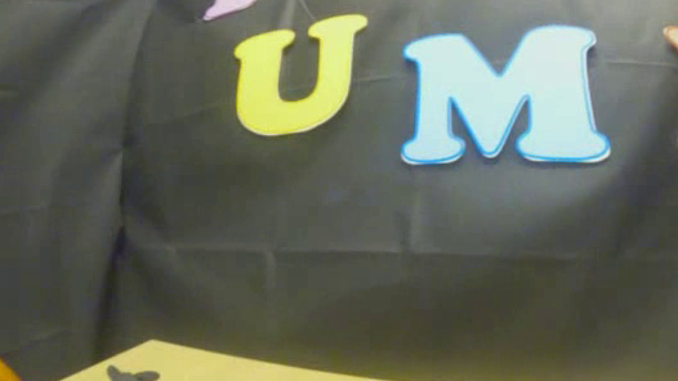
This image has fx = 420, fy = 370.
the point at (360, 222) or the point at (455, 286) nearer camera:
The point at (455, 286).
the point at (300, 348) z-depth:
724 mm.
the point at (365, 92) z distance from camera:
789 mm.
more distant: the point at (601, 376) or the point at (133, 249):
The point at (133, 249).
depth at the point at (429, 229):
674 mm.
